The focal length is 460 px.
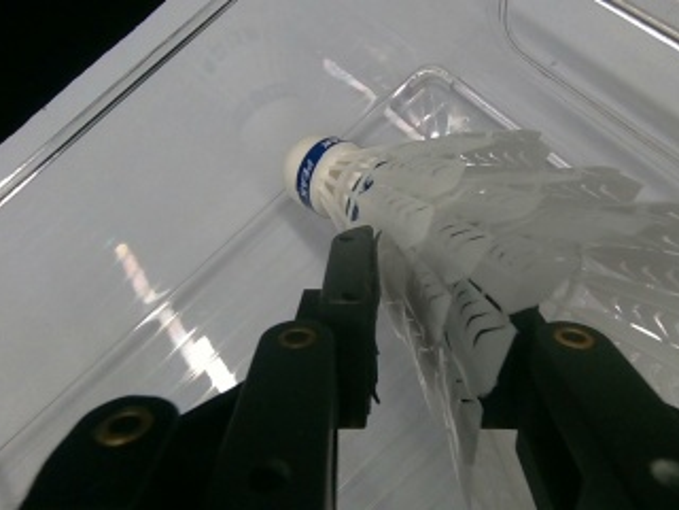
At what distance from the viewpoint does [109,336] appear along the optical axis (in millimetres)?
183

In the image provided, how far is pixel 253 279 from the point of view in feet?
0.569

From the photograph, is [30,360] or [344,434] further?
[30,360]

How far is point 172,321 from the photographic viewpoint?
0.178 metres

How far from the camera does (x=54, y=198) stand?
211mm

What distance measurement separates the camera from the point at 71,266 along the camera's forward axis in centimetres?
19.8

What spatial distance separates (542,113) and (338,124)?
0.253ft

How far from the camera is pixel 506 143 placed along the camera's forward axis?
0.511 ft

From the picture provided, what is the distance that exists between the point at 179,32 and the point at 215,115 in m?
0.055

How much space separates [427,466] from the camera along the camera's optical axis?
13.9cm

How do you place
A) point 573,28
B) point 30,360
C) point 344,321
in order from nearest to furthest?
1. point 344,321
2. point 573,28
3. point 30,360

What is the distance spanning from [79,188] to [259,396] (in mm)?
188

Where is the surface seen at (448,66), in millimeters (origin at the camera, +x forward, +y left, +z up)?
(178, -43, 74)

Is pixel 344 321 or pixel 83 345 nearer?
pixel 344 321

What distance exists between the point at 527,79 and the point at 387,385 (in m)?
0.123

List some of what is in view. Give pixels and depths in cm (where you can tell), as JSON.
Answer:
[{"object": "shuttlecock", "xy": [497, 213]}, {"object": "bin floor", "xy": [115, 245], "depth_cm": 19.5}]

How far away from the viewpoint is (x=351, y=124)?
18.2 centimetres

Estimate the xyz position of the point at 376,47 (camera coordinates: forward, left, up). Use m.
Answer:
(0.190, -0.016, 0.086)
